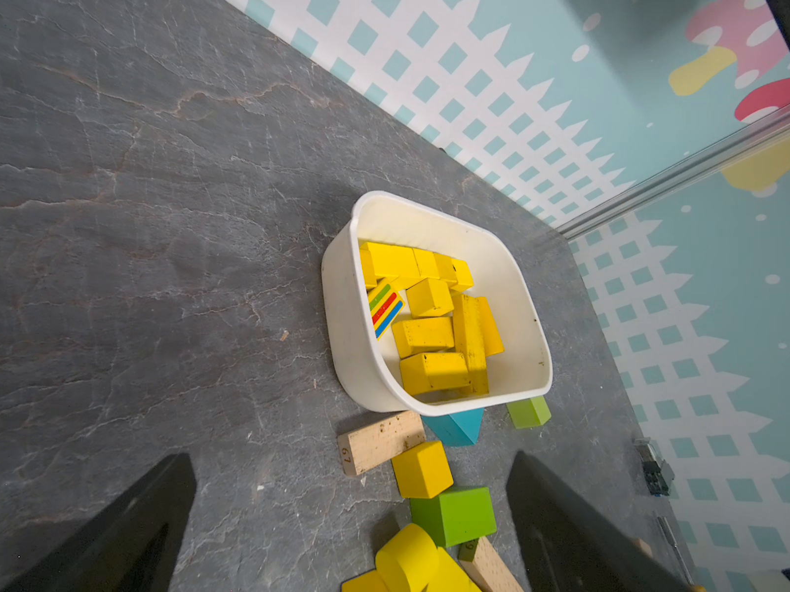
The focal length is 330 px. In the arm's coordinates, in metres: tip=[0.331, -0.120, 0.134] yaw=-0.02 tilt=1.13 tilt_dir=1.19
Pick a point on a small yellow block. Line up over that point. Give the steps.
Small yellow block: pixel (420, 467)
Spot straight below the gripper: (214, 486)
Offset right in the image ≈ 0.133 m
Offset up in the image ≈ 0.012 m
Image right, in the arm's axes = (cos(yaw), sin(yaw)) = (cos(-0.02), sin(-0.02)) = (1.000, -0.020)
Image up, in the arm's axes = (-sin(yaw), cos(yaw)) = (0.020, 1.000)
Move = offset right × image right + offset up × image up = 0.133 × (1.000, -0.020) + 0.012 × (0.020, 1.000) = (0.133, 0.009) m
New position = tip + move = (0.331, -0.120) + (0.133, 0.009) = (0.464, -0.111) m
Length of the move = √(0.133² + 0.009²) = 0.133 m
Lined up already (within 0.02 m)? 0.133 ≥ 0.02, so no
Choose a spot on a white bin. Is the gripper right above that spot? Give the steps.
White bin: pixel (390, 218)
Spot straight below the gripper: (214, 486)
Offset right in the image ≈ 0.100 m
Offset up in the image ≈ 0.193 m
Image right, in the arm's axes = (cos(yaw), sin(yaw)) = (cos(-0.02), sin(-0.02)) = (1.000, -0.020)
Image up, in the arm's axes = (-sin(yaw), cos(yaw)) = (0.020, 1.000)
Move = offset right × image right + offset up × image up = 0.100 × (1.000, -0.020) + 0.193 × (0.020, 1.000) = (0.104, 0.191) m
New position = tip + move = (0.331, -0.120) + (0.104, 0.191) = (0.435, 0.071) m
Length of the move = √(0.104² + 0.191²) = 0.217 m
Lined up (within 0.02 m)? 0.217 ≥ 0.02, so no
